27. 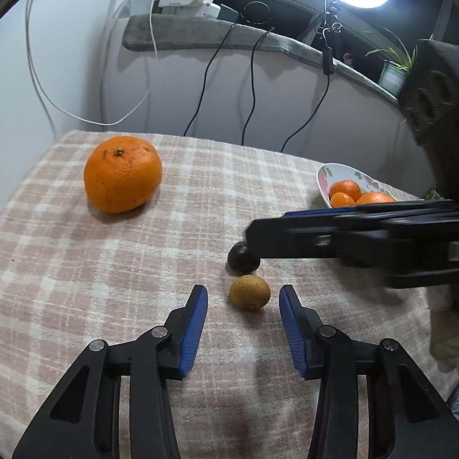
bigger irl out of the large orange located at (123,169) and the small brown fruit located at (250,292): the large orange
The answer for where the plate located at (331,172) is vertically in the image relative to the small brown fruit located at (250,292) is up.
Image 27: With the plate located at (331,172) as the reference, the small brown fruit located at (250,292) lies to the left in the picture.
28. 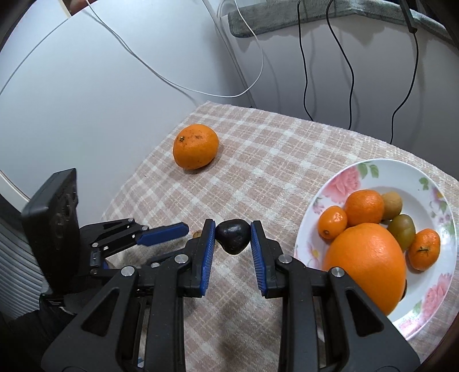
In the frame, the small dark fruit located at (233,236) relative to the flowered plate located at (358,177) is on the left.
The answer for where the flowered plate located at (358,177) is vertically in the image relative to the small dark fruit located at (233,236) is up.
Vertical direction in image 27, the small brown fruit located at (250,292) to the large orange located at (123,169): up.
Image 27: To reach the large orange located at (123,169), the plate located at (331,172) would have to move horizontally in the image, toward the left.
